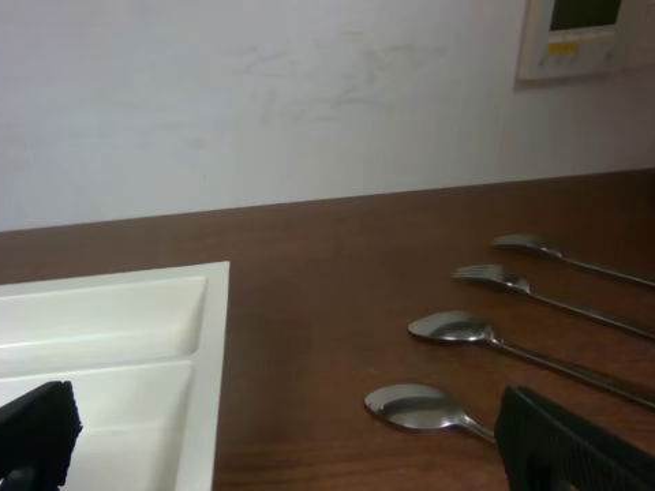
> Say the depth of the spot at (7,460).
6.8 centimeters
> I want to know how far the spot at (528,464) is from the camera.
8.7 centimeters
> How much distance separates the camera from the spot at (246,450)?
28.7 centimeters
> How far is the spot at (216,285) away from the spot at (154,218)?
29.4 centimeters
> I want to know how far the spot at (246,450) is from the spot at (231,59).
44.7 centimeters
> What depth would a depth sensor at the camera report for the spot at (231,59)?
53.6 centimeters
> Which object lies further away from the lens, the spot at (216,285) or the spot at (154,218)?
the spot at (154,218)
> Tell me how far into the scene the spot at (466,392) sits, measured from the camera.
32.9 centimeters
